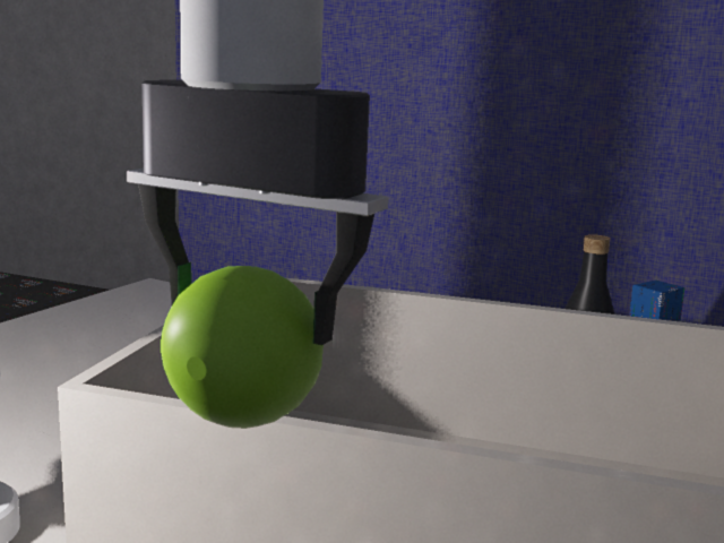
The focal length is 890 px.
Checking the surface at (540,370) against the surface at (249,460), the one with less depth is the surface at (249,460).
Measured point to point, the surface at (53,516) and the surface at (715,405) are 694 mm apart.
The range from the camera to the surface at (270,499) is 693 mm.
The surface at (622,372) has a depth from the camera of 983 mm.
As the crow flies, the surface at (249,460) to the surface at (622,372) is 477 mm.
